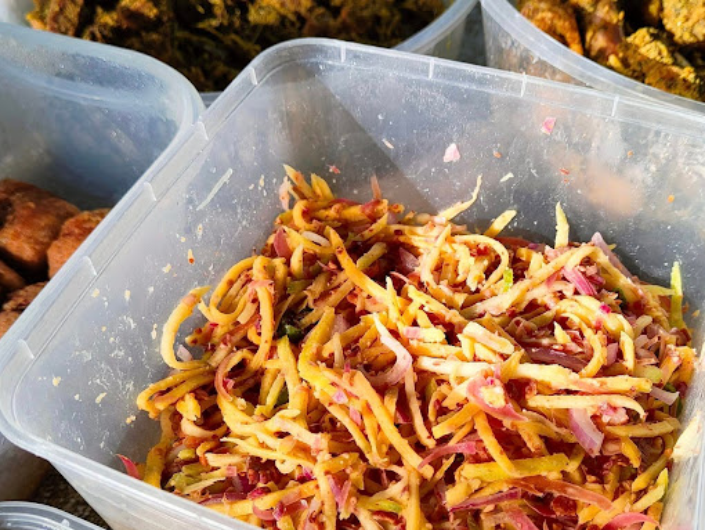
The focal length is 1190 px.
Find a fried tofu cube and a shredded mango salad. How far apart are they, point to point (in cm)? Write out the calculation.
Fried tofu cube: pixel (8, 316), depth ≈ 37.2 cm
Shredded mango salad: pixel (434, 400), depth ≈ 32.8 cm
Difference in the image plane ≈ 13.4 cm
Depth difference = 37.2 − 32.8 = 4.4 cm
Straight-line distance = √(difference in the image plane² + depth difference²) = √(13.4² + 4.4²) = 14.1 cm
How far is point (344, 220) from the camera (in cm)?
38.7
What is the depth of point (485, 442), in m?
0.313
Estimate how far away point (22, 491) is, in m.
0.356
